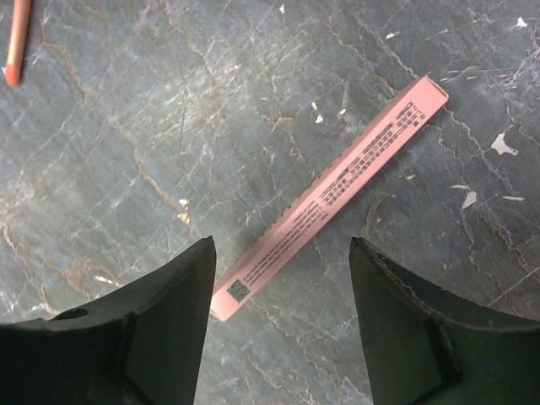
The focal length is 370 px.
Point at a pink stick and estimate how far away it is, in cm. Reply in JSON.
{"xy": [330, 194], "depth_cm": 14.2}
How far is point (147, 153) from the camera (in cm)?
17.2
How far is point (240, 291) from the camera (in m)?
0.157
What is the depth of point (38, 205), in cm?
18.7
